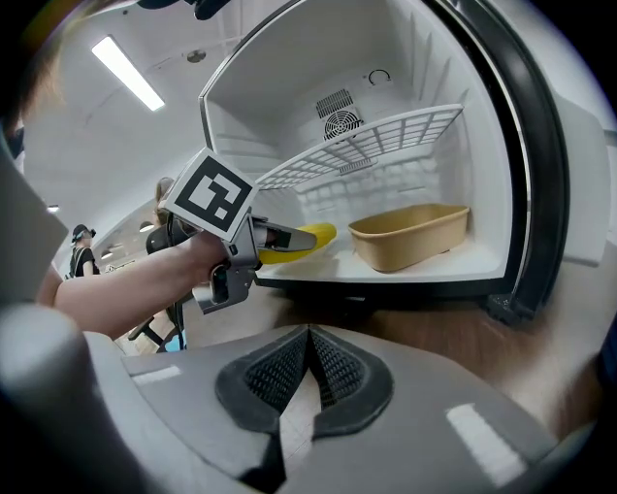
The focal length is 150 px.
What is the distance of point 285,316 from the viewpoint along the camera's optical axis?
0.737 ft

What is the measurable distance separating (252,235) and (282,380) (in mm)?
123

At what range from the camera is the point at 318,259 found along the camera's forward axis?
0.856ft

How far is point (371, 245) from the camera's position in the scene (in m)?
0.154

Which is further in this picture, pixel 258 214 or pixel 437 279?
pixel 258 214

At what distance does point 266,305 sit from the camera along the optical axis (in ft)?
0.898

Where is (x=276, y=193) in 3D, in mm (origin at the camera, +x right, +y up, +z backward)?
(-80, 132, -345)

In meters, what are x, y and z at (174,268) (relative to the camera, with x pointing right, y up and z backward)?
(-0.140, -0.022, -0.120)

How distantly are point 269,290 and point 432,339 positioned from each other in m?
0.310

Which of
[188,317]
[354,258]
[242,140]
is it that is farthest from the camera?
[188,317]

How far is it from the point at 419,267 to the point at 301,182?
335mm

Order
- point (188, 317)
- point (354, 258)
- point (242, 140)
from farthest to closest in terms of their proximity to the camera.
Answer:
point (188, 317) → point (242, 140) → point (354, 258)

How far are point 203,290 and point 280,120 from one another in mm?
455

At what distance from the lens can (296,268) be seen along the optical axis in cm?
25.8

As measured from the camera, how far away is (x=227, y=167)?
115 mm

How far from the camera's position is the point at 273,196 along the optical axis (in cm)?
33.8

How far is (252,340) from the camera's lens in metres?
0.077

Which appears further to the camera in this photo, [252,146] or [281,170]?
[252,146]

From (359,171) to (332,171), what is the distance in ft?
0.209

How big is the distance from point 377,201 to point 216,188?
0.318 metres

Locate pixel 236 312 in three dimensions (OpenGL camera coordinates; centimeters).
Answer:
(-15.3, -13.9, -27.6)

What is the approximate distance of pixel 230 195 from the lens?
0.392 ft

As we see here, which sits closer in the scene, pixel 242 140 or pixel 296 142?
pixel 242 140
